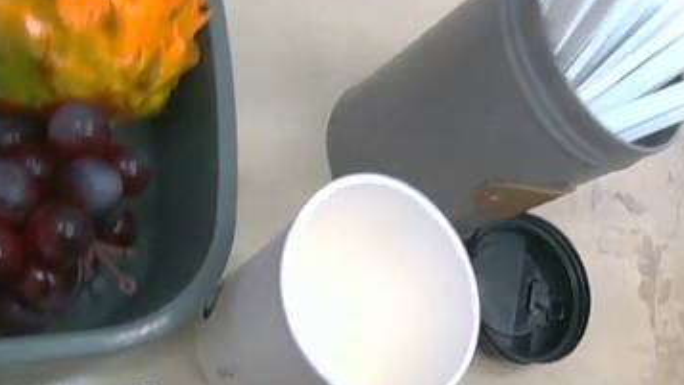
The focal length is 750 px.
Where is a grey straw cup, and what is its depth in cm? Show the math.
Pixel: (472, 117)
Opposite edges: (423, 35), (541, 202)
Span in pixels = sqrt((541 - 423)^2 + (202 - 35)^2) = 204 px
Real span: about 9.8 cm
Distance from the camera = focal length * real span / span in pixels = 750 * 9.8 / 204 = 36.0 cm
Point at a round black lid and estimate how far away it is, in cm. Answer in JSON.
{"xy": [535, 295], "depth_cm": 45.9}
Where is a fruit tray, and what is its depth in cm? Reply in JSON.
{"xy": [186, 209], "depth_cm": 31.0}
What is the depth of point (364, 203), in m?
0.289
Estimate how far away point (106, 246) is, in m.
0.296
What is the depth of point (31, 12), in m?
0.238
